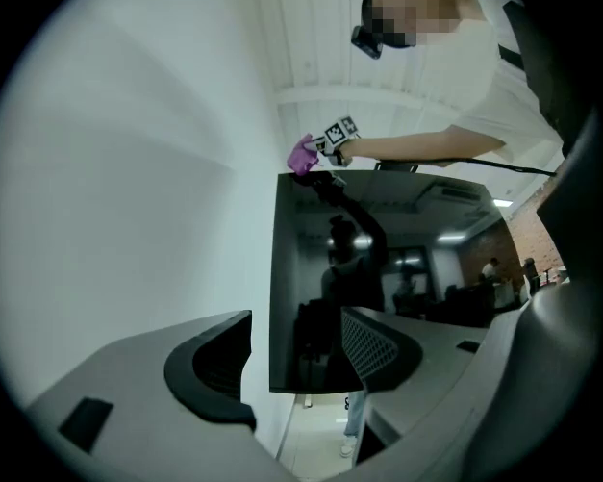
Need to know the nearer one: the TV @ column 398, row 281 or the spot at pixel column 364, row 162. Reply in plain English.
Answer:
I'd say the TV @ column 398, row 281.
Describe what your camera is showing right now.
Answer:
Between the gripper's jaws, a person is holding a purple cloth at the top edge of a large dark screen that reflects the room, next to a plain pale wall.
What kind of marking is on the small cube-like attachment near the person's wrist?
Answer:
It has square black-and-white marker patterns on its faces.
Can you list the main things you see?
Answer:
I see a large glossy black screen, a person with an outstretched arm, a purple cloth, a pale wall, a white ceiling and gripper jaws.
